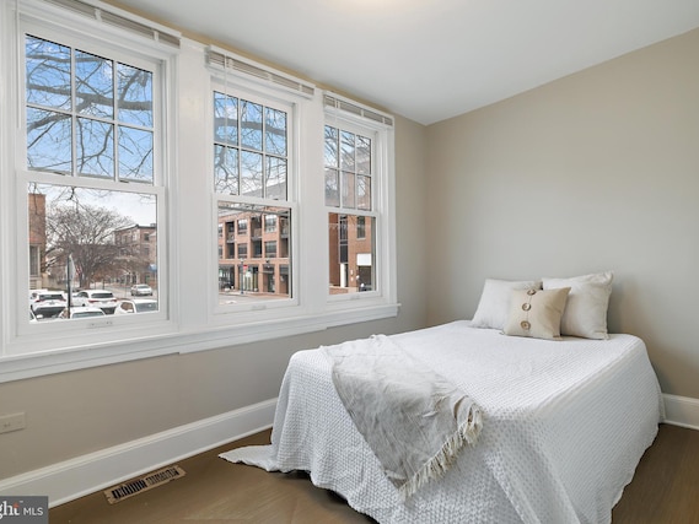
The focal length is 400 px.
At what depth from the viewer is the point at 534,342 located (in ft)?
8.53

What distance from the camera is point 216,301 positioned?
2.67 m

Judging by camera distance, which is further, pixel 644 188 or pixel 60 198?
pixel 644 188

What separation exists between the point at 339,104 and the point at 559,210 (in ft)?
6.46

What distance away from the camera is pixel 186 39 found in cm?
245

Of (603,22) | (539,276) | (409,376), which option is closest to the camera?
(409,376)

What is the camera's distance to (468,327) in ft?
10.7

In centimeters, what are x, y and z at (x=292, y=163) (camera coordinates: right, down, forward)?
(-43, -75, 311)

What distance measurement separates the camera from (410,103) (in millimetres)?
3608

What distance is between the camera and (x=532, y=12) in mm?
2314

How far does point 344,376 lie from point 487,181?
2493mm

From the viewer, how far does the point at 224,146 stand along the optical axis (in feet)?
8.98

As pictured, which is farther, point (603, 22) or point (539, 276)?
point (539, 276)

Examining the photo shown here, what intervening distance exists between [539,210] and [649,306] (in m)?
1.05

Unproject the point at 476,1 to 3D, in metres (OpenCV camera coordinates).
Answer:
(0.70, -1.45, 2.23)

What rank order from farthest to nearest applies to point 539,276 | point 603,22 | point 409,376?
point 539,276
point 603,22
point 409,376

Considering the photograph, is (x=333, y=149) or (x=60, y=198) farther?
(x=333, y=149)

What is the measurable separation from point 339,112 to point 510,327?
214 centimetres

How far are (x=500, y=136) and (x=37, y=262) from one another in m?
3.46

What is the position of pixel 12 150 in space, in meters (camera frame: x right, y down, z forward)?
(-1.59, -0.53, 1.94)

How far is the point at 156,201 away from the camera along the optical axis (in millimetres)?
2426

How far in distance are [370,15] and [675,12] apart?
5.99ft

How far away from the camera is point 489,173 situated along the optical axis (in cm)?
365
